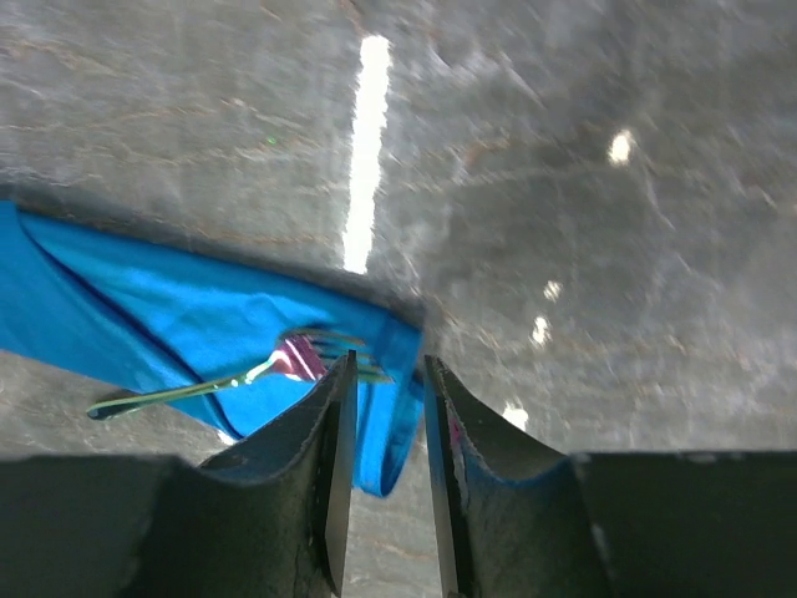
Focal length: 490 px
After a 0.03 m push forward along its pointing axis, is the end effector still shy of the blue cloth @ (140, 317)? yep
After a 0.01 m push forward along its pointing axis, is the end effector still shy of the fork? yep
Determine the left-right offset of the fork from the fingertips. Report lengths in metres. left 0.03 m
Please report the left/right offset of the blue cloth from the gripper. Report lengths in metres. left 0.11 m
